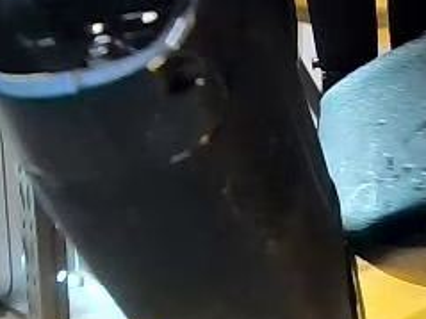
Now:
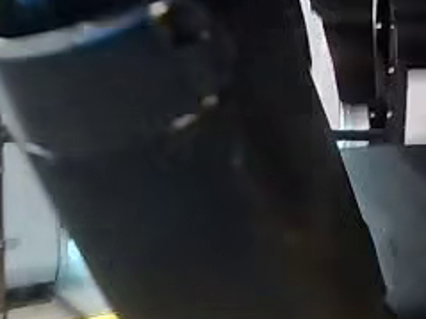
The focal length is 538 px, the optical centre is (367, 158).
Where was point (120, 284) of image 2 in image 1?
on the gripper
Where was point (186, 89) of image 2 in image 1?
on the gripper
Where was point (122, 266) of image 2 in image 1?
on the gripper
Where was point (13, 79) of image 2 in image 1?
on the gripper
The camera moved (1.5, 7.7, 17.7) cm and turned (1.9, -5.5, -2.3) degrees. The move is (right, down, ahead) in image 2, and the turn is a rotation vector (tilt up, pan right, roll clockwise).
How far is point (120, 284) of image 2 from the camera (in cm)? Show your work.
Same point in image 1: it moves with the camera, so can't triangulate
Depth ≈ 6.6 cm
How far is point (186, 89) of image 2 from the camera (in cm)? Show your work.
Same point in image 1: it moves with the camera, so can't triangulate
Depth ≈ 5.6 cm
